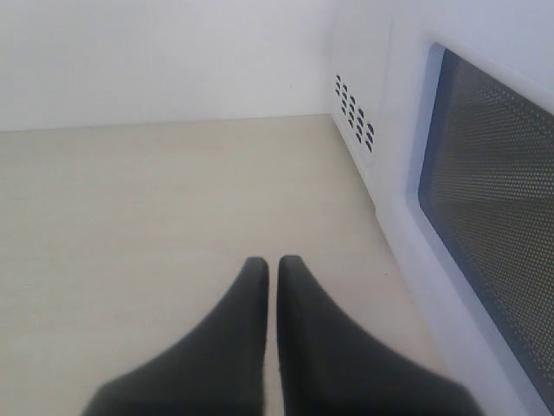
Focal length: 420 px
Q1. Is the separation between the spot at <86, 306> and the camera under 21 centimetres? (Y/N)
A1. N

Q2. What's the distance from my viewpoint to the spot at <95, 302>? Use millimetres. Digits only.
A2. 362

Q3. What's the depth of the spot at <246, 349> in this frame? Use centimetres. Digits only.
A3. 6.9

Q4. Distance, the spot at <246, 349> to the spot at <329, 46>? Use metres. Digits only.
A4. 0.565

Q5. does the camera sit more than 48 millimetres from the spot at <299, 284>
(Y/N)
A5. Y

